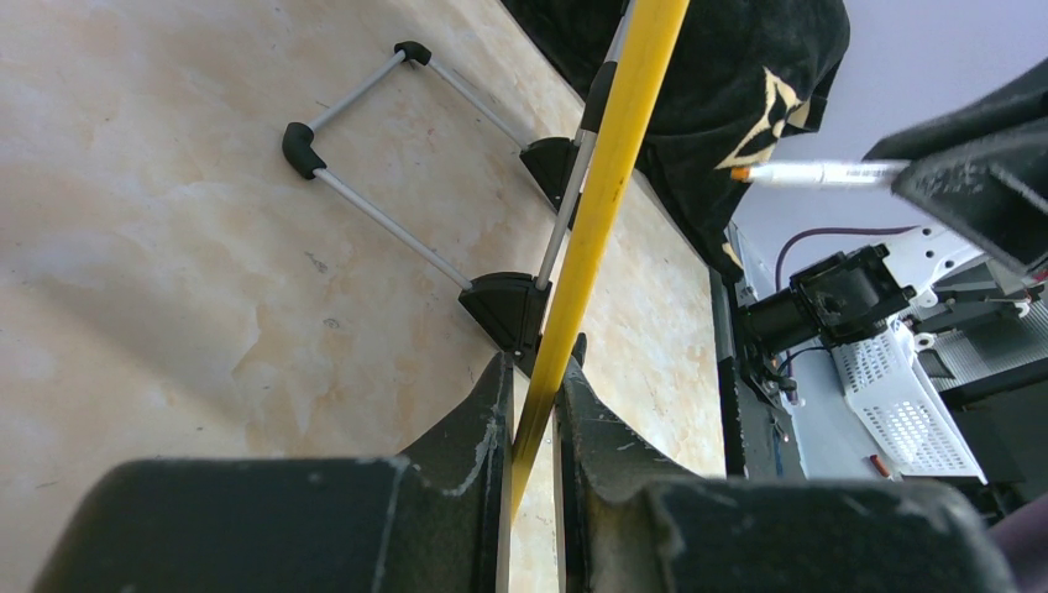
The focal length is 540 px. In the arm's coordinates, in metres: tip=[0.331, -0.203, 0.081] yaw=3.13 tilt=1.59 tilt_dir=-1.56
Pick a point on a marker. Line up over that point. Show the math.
Marker: pixel (791, 173)
Going straight down, the gripper lands at: (393, 449)
Error right in the image: about 0.056 m
Error up in the image: about 0.071 m
Image right, in the arm's axes = (cos(yaw), sin(yaw)) = (cos(3.13), sin(3.13)) = (-1.000, 0.012)
Image up, in the arm's axes = (-sin(yaw), cos(yaw)) = (-0.012, -1.000)
Move = error right * image right + error up * image up = 0.056 * (-1.000, 0.012) + 0.071 * (-0.012, -1.000) = (-0.057, -0.070) m
Goal = tip + move = (0.331, -0.203) + (-0.057, -0.070) = (0.274, -0.273) m
Distance to move = sqrt((-0.057)^2 + (-0.070)^2) = 0.090 m
Lined up before the move (within 0.02 m)? 0.090 >= 0.02, so no
